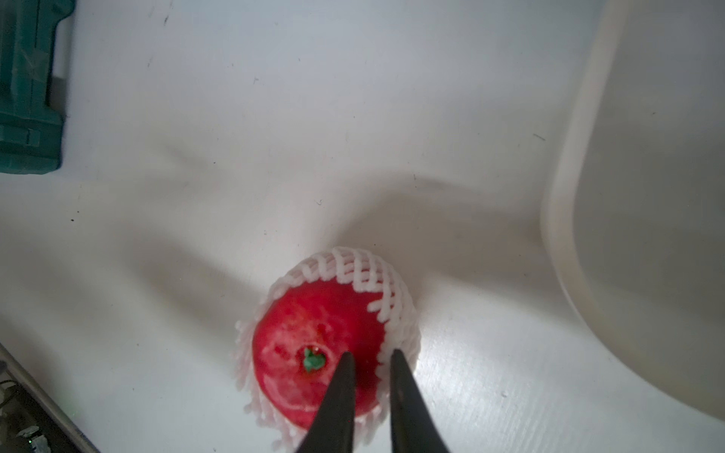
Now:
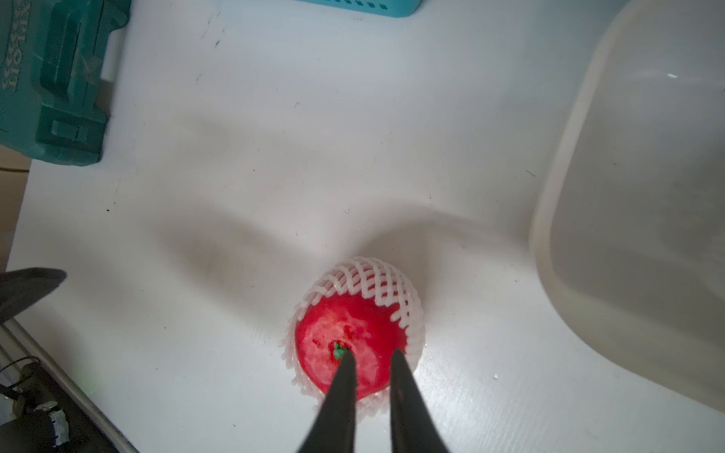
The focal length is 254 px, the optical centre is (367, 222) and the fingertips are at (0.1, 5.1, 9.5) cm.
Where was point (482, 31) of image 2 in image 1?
out of view
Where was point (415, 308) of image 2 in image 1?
[403, 302]
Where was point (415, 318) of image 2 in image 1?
[403, 314]
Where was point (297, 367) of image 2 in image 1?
[254, 387]
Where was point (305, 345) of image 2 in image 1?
[266, 356]
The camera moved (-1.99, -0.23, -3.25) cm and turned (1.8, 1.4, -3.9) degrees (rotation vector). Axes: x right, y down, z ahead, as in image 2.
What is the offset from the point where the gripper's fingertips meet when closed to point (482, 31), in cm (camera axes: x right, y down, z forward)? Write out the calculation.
Match in image 1: out of view, so can't triangulate
Depth by eye ≈ 18.1 cm
Right of the camera ≈ 8.1 cm
Down from the camera ≈ -12.7 cm
From the fingertips = (right, down, depth) - fingertips = (8.1, -12.7, 18.1) - (0.1, 5.1, 9.5) = (8.0, -17.8, 8.6) cm
Between the fingers? no
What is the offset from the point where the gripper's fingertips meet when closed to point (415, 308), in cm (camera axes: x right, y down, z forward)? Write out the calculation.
Match in image 1: (403, 302)
Lens distortion: small
Corrected for the turn = (403, 302) rotated by (-1.8, -1.4, 3.9) degrees = (391, 313)
Parallax in x = 391 - 415 = -24 px
Pixels from centre = 391 - 367 = 24 px
Depth = (focal length × move right - pixels from centre × move ahead) / parallax = (254 × (-1.99) - 24 × (-3.25)) / (-24) = (-505.46 - (-78)) / (-24) = -427.46 / (-24) = 17.8 cm
Right of the camera ≈ 3.4 cm
Down from the camera ≈ 5.6 cm
From the fingertips = (right, down, depth) - fingertips = (3.4, 5.6, 17.8) - (0.1, 5.1, 9.5) = (3.3, 0.5, 8.3) cm
Between the fingers? no
